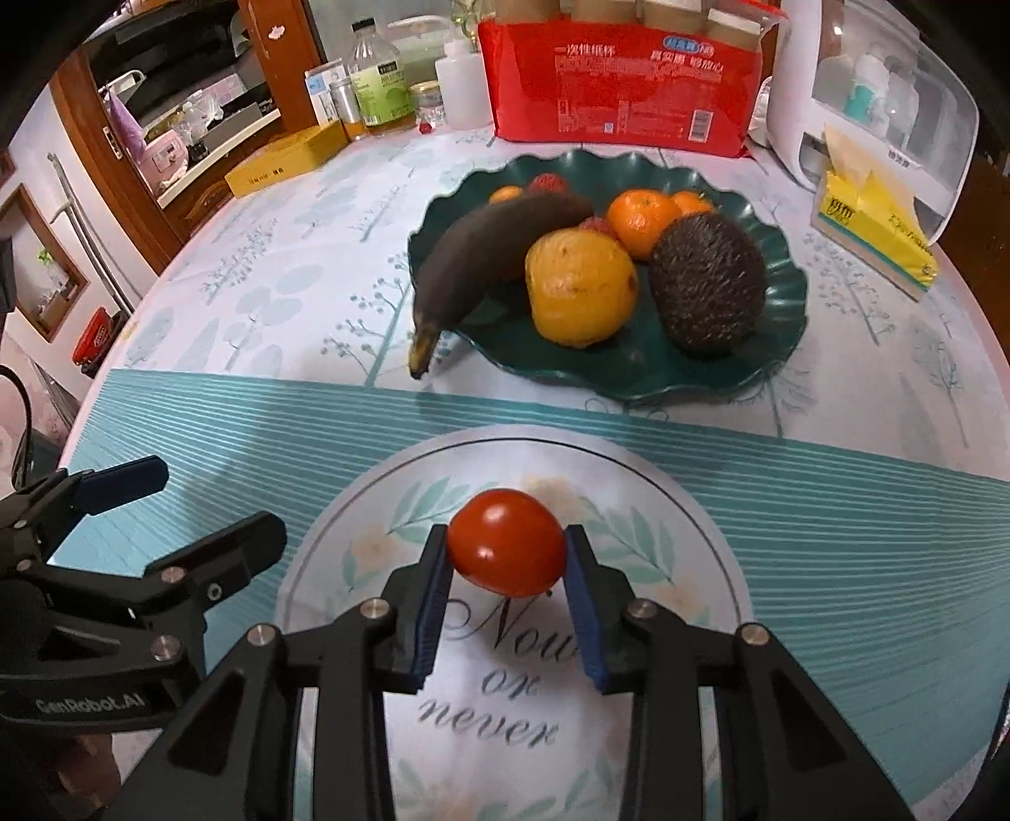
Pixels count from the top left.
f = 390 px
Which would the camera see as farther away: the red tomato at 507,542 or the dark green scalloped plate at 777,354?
The dark green scalloped plate
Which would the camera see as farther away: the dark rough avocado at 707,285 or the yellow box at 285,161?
The yellow box
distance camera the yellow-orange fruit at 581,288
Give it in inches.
6 in
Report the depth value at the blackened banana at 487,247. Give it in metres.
0.15 m
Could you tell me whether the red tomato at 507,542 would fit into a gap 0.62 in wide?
No
